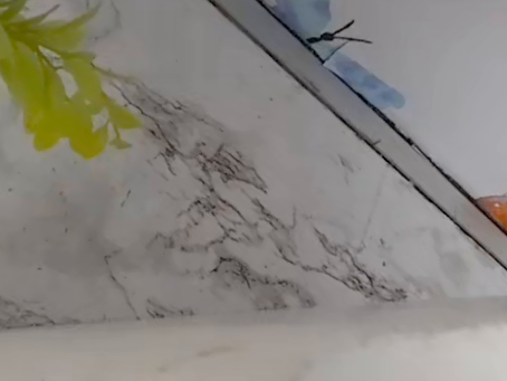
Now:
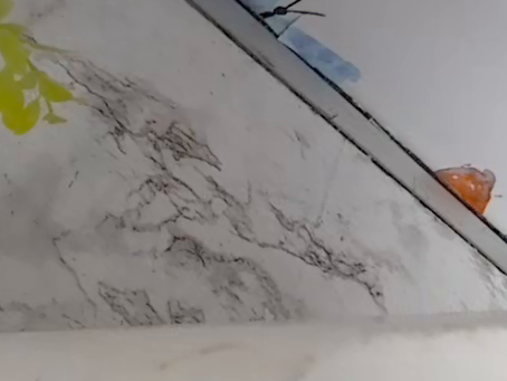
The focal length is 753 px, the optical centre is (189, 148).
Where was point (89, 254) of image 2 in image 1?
[139, 272]
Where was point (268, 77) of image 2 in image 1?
[314, 102]
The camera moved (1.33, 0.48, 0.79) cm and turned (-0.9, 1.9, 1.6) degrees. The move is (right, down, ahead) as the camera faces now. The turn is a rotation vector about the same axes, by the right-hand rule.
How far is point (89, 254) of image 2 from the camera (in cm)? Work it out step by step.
Match in image 1: (139, 272)
Lens distortion: small, but non-square pixels can throw off triangulation
Depth by eye: about 37.6 cm
